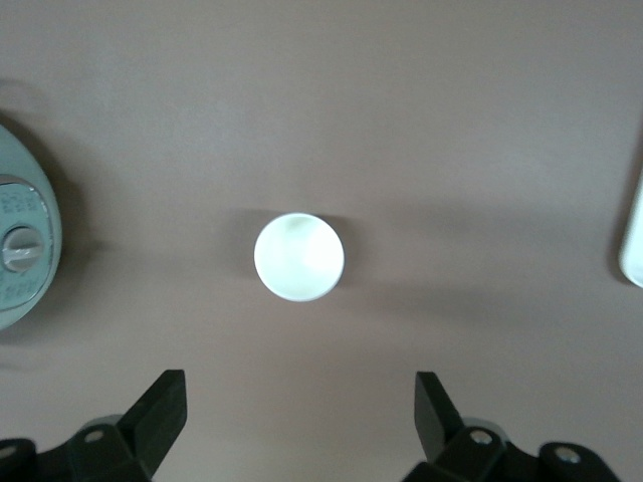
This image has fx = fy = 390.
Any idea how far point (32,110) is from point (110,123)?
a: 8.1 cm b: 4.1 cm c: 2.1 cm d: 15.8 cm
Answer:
a
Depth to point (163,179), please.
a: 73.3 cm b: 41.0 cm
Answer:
b
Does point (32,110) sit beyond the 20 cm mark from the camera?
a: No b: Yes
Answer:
b
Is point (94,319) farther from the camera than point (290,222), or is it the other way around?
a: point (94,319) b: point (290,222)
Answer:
a
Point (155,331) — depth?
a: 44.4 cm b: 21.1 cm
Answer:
a
